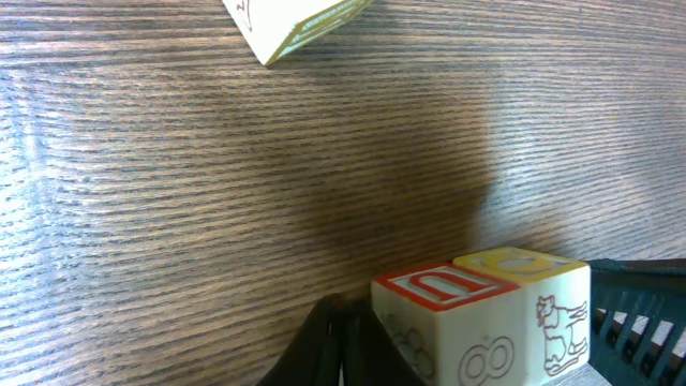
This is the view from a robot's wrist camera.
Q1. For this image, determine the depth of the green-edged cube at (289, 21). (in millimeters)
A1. 63 mm.

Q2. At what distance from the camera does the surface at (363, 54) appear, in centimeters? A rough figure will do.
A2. 10 cm.

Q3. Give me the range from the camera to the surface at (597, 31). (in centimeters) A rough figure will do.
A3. 15 cm.

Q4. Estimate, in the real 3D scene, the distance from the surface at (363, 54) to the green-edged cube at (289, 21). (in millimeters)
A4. 41 mm.

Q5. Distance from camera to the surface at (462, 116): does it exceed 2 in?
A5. Yes.

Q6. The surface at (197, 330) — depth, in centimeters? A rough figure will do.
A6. 8 cm.

